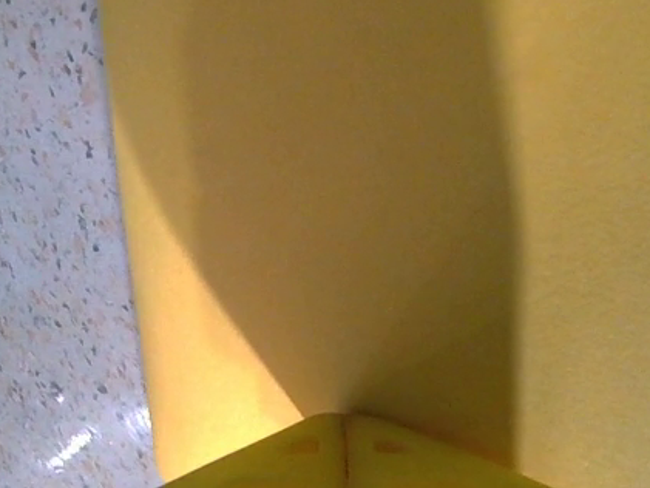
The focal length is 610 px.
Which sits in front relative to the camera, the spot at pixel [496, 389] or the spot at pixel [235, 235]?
The spot at pixel [496, 389]
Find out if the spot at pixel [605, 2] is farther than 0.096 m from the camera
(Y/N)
N
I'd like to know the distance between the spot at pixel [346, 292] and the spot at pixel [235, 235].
0.023 m
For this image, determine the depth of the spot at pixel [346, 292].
0.087 m
